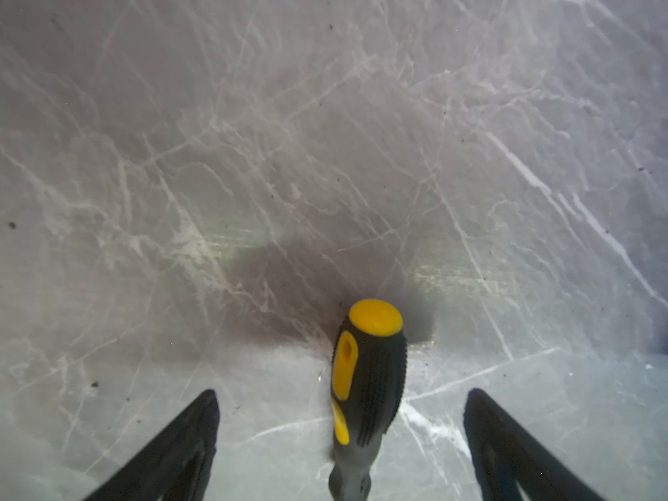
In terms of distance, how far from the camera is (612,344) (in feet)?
0.384

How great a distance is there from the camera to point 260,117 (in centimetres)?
9.4

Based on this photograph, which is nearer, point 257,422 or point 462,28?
point 462,28

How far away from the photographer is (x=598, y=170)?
9.9 centimetres

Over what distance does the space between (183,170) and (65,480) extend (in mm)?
140

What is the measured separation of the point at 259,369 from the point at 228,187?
6.9 cm

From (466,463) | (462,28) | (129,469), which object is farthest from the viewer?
(466,463)

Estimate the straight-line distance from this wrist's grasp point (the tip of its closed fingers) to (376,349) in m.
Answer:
0.023

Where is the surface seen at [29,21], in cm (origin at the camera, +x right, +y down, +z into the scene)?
(-9.1, -6.4, 8.7)

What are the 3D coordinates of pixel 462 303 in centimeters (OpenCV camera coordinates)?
(5.2, 2.0, 11.2)

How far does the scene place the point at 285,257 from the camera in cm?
10.6

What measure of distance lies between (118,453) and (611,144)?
0.750 ft

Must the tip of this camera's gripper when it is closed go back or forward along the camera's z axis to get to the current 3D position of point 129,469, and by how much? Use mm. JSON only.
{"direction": "back", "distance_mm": 29}

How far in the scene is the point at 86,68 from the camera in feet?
0.296

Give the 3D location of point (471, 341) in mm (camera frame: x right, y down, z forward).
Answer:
(58, 36, 116)

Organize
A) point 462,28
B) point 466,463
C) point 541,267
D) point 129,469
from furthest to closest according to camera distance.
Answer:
point 466,463 → point 541,267 → point 462,28 → point 129,469

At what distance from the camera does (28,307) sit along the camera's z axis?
109mm

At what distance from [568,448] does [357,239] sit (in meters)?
0.142

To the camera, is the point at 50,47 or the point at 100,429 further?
the point at 100,429

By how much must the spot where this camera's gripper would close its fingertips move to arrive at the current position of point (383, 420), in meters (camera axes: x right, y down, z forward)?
(0.013, 0.004, 0.001)

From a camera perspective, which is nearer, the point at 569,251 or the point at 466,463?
the point at 569,251

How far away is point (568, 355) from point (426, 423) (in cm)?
6.8

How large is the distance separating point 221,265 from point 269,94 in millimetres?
59

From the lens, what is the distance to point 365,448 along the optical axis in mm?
100

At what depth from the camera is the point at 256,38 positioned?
0.088 metres

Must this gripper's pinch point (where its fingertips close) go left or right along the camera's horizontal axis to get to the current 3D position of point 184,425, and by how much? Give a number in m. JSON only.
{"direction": "left", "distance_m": 0.044}

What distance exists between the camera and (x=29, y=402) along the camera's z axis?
0.391 ft
